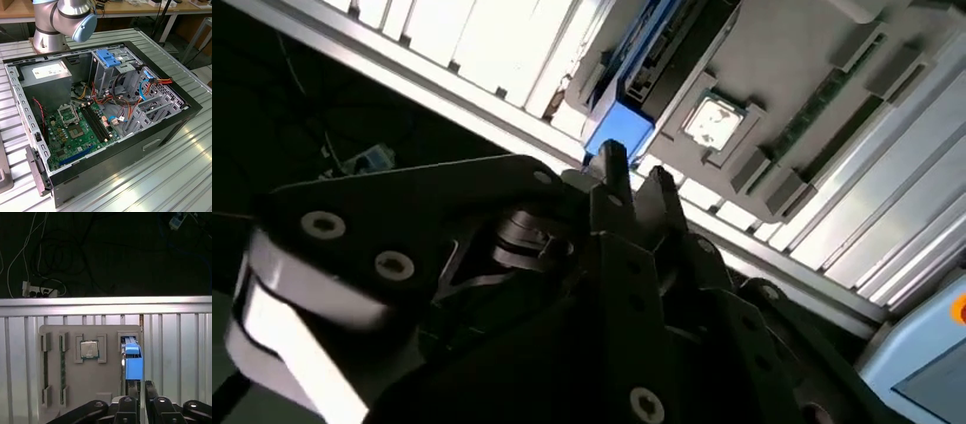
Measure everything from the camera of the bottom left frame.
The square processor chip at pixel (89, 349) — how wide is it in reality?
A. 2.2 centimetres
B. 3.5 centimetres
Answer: B.
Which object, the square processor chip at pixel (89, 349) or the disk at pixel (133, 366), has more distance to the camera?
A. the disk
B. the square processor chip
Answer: B.
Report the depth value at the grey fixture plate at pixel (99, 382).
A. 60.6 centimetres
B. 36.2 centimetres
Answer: B.
